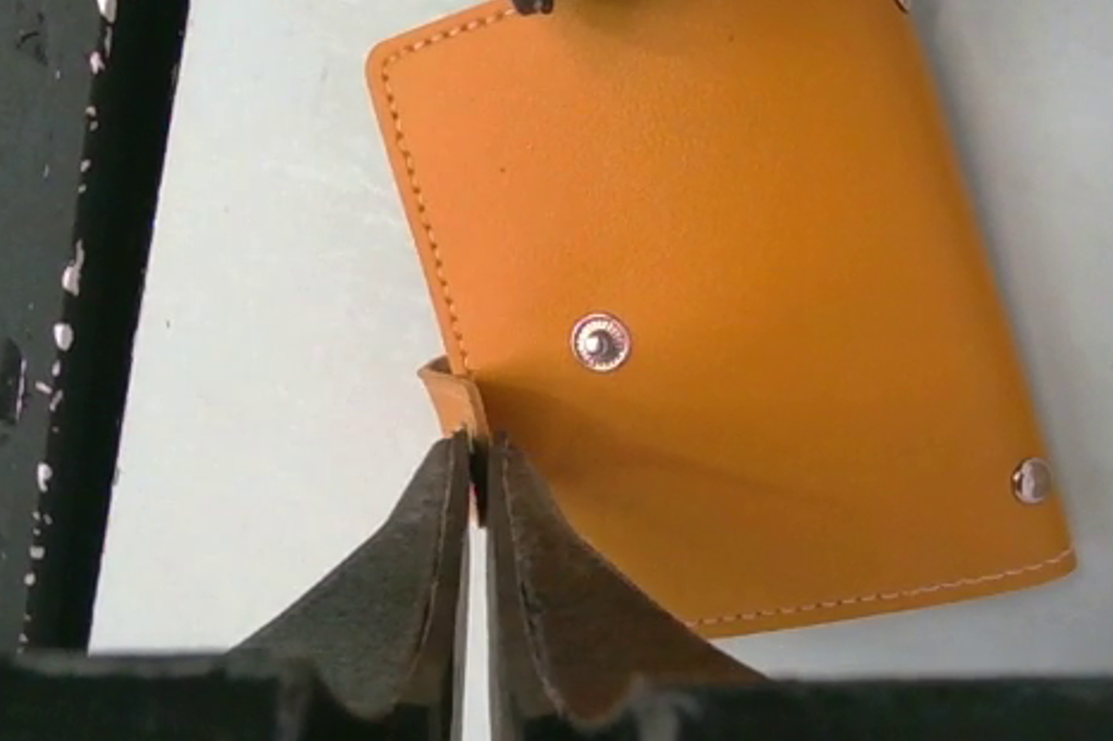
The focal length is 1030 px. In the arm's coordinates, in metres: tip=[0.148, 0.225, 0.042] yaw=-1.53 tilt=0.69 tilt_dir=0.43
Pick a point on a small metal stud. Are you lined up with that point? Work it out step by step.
Small metal stud: at (601, 341)
Spot straight below the gripper: (500, 433)
Gap right in the image ≈ 0.016 m
Gap up in the image ≈ 0.015 m
Image right, in the arm's axes = (cos(yaw), sin(yaw)) = (cos(-1.53), sin(-1.53)) = (0.041, -0.999)
Image up, in the arm's axes = (-sin(yaw), cos(yaw)) = (0.999, 0.041)
Move = gap right × image right + gap up × image up = 0.016 × (0.041, -0.999) + 0.015 × (0.999, 0.041) = (0.016, -0.015) m
Goal = tip + move = (0.148, 0.225) + (0.016, -0.015) = (0.164, 0.210) m
Distance to move = √(0.016² + (-0.015)²) = 0.022 m
Lined up (within 0.02 m)? 0.022 ≥ 0.02, so no
